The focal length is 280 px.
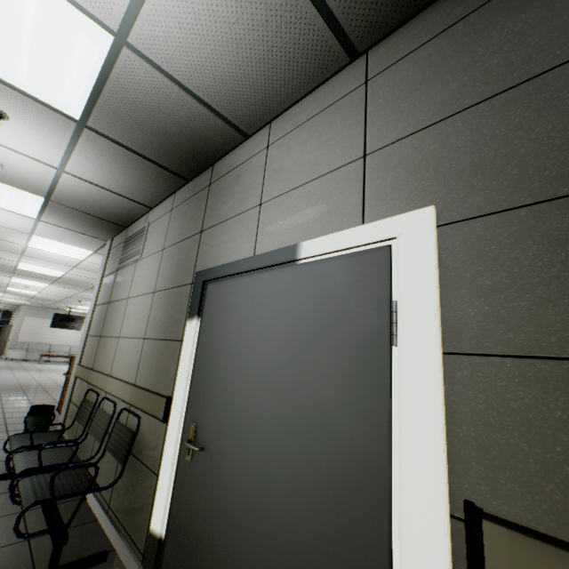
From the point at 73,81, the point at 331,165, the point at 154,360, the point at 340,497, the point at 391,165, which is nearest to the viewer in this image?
the point at 340,497

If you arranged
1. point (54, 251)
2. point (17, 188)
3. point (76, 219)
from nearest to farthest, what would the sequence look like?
point (17, 188) → point (76, 219) → point (54, 251)

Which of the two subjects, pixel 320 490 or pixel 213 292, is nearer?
pixel 320 490

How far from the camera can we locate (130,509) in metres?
2.25

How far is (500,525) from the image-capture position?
2.50 feet

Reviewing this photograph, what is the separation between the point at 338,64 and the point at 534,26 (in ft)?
3.17

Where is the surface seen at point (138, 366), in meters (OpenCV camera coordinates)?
(-1.46, 0.82, 2.84)

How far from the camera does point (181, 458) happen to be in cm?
191

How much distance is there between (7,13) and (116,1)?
687 mm

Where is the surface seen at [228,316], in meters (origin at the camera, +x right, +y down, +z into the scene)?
(-0.38, 0.22, 1.94)

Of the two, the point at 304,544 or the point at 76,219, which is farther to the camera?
the point at 76,219

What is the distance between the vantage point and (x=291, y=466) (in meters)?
1.30

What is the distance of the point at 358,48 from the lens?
1616 mm

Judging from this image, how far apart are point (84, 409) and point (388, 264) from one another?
157 inches

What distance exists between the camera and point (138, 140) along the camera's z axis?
252cm

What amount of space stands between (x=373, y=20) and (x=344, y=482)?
7.19ft

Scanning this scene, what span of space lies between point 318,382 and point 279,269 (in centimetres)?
69

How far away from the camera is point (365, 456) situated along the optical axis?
1081 mm

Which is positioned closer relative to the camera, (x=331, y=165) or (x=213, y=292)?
(x=331, y=165)

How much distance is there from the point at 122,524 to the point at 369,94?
352cm

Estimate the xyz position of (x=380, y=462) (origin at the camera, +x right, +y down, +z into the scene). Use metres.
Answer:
(0.35, 0.65, 1.04)

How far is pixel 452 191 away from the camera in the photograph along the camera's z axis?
1.11 metres

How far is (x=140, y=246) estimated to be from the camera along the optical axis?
3701mm
